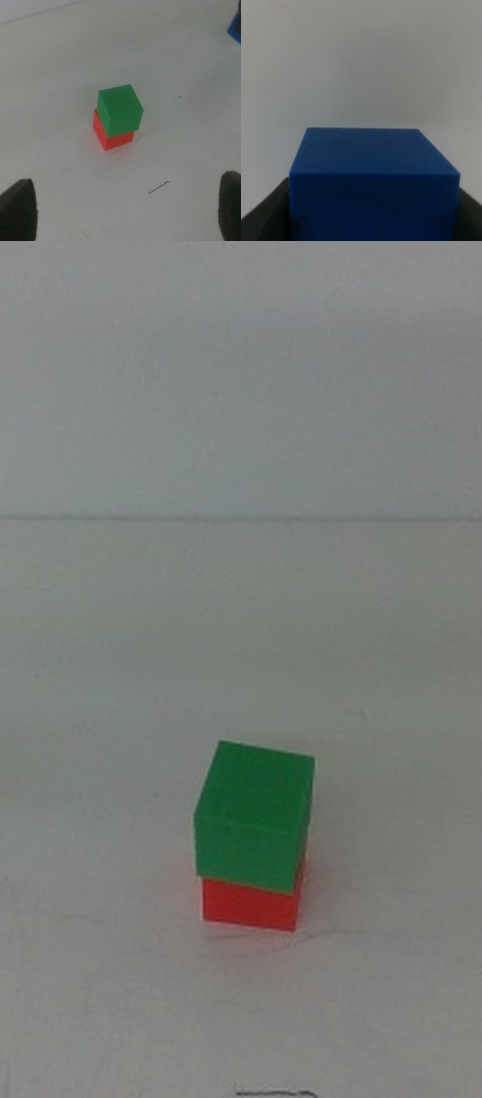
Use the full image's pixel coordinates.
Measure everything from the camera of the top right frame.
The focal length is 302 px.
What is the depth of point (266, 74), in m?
0.20
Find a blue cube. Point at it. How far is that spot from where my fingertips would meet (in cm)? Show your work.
Where the fingertips would meet: pixel (367, 200), depth: about 11.9 cm
Blue cube: pixel (373, 184), depth: about 10.2 cm
Ahead = object depth - fingertip depth = 10.2 - 11.9 = -1.7 cm
Right of the fingertips: about 0.1 cm
Down from the fingertips: about -1.0 cm
Distance = sqrt(ahead^2 + right^2 + down^2) = sqrt((-1.7)^2 + 0.1^2 + (-1.0)^2) = 2.0 cm
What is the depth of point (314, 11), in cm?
19.1
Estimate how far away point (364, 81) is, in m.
0.20
